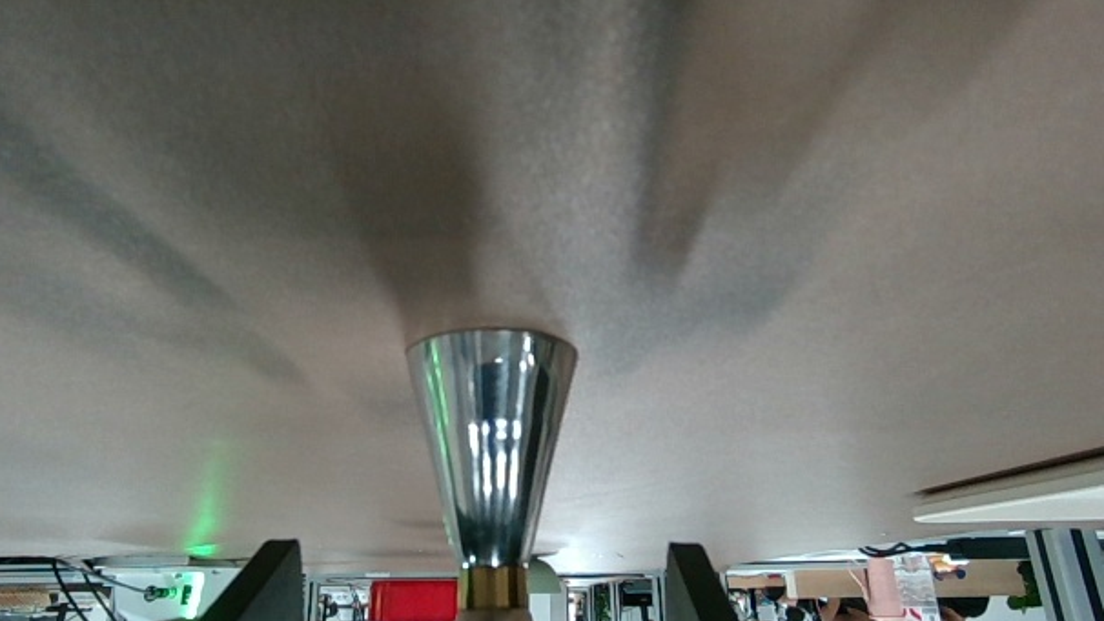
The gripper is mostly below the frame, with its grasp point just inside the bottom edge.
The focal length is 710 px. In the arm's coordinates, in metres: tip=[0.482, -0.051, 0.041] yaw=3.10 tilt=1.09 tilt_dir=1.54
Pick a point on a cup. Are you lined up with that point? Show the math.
Cup: at (490, 427)
Spot straight below the gripper: (479, 376)
Gap right in the picture ~ 0.004 m
Gap up in the picture ~ 0.025 m (as if seen from straight overhead; perspective puts the point's pixel below the landing spot)
Picture right, in the arm's axes = (cos(yaw), sin(yaw)) = (cos(3.10), sin(3.10)) = (-0.999, 0.042)
Picture up, in the arm's axes = (-sin(yaw), cos(yaw)) = (-0.042, -0.999)
Move = gap right * picture right + gap up * picture up = 0.004 * (-0.999, 0.042) + 0.025 * (-0.042, -0.999) = (-0.005, -0.025) m
Goal = tip + move = (0.482, -0.051) + (-0.005, -0.025) = (0.477, -0.076) m
Length of the move = sqrt((-0.005)**2 + (-0.025)**2) = 0.025 m
Lined up (within 0.02 m)? 0.025 >= 0.02, so no
